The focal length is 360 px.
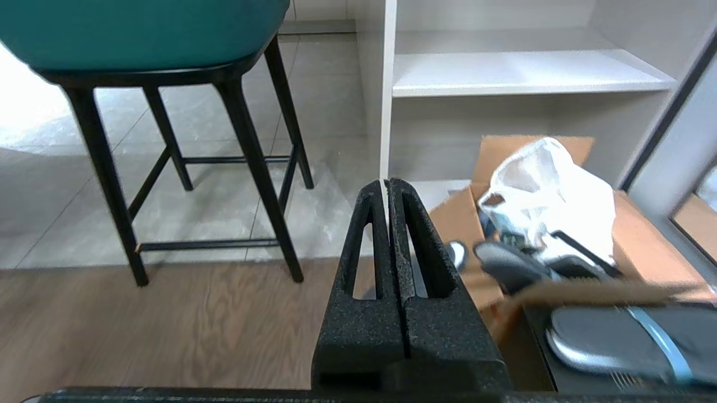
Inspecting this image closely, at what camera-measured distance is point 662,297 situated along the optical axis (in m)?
0.52

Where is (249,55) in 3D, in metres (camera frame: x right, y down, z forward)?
(-0.174, -0.235, 0.574)

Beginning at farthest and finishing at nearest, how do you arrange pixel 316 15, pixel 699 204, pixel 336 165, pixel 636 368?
pixel 316 15 > pixel 336 165 > pixel 699 204 > pixel 636 368

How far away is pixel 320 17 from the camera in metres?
2.19

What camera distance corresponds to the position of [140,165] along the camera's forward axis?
126.2 centimetres

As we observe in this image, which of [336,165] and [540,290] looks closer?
[540,290]

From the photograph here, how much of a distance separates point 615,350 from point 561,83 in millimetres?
460

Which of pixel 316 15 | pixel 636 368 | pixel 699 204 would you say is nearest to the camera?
pixel 636 368

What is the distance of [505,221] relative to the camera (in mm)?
694

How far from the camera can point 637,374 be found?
0.45 m

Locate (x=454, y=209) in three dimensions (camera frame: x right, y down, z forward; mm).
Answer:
(208, 14, 788)

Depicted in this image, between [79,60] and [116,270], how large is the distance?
604 millimetres

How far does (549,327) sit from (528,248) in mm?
212

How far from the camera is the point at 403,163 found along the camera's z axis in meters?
1.06

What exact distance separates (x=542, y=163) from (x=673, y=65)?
12.06 inches

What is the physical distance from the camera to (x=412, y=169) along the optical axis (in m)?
1.03

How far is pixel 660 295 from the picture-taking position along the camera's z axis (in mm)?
508

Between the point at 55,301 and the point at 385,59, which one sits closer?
the point at 385,59

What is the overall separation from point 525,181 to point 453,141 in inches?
16.52

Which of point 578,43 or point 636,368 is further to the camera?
point 578,43

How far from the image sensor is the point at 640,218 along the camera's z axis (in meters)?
0.73

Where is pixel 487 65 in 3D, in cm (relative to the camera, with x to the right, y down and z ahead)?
(25.8, -27.7, 72.1)

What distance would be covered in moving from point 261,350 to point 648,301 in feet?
2.28
